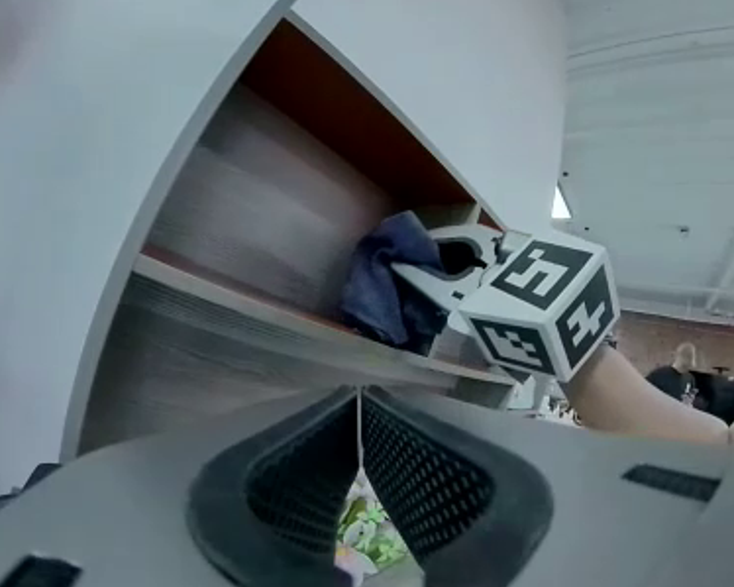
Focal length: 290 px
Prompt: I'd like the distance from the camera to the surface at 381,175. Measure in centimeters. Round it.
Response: around 38 cm

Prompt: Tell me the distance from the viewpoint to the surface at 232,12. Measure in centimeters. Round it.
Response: around 23 cm

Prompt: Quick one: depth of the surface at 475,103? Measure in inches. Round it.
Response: around 21 in

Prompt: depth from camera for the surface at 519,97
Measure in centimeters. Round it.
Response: around 64 cm

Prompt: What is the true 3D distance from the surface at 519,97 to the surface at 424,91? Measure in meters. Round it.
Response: around 0.42 m

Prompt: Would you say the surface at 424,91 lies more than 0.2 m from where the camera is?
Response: yes

